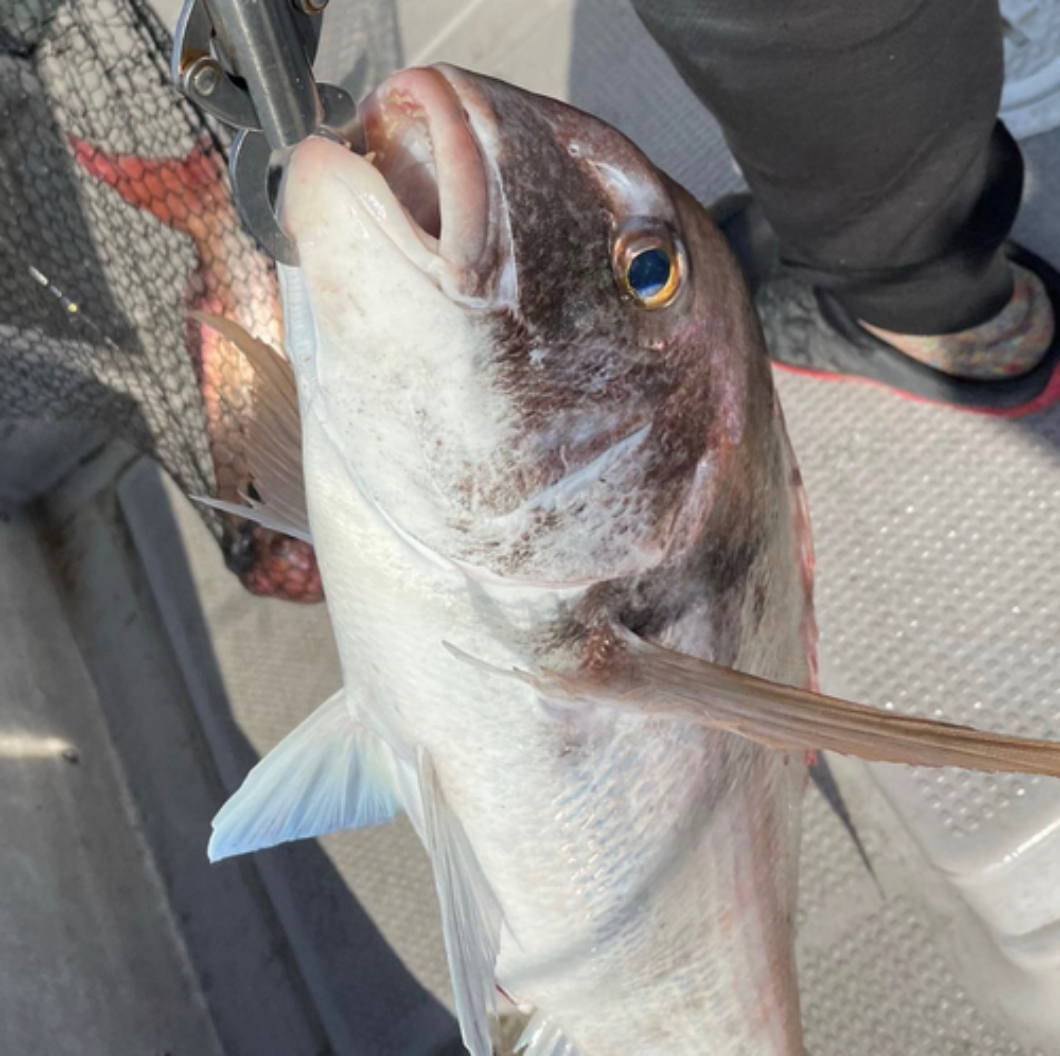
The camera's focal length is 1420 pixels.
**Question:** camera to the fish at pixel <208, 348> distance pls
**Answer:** Approximately 36.9 inches

